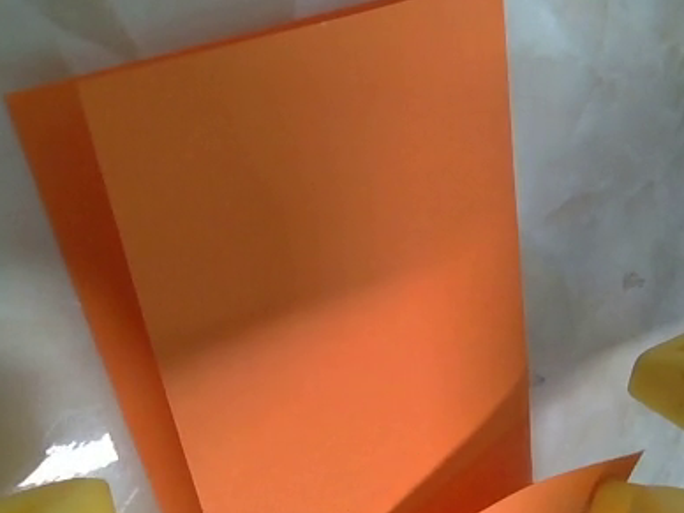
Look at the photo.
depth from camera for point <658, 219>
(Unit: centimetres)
It's roughly 21.5 cm from the lens.
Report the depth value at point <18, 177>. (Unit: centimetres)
Estimated at 9.1 cm.
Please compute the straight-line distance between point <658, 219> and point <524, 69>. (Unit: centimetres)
Roughly 9.0 cm in a straight line.
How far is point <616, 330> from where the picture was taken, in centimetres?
Estimated at 21.2 cm.
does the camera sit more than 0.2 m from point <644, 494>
no
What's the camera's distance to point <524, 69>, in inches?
The camera is 6.1 in from point <524, 69>.
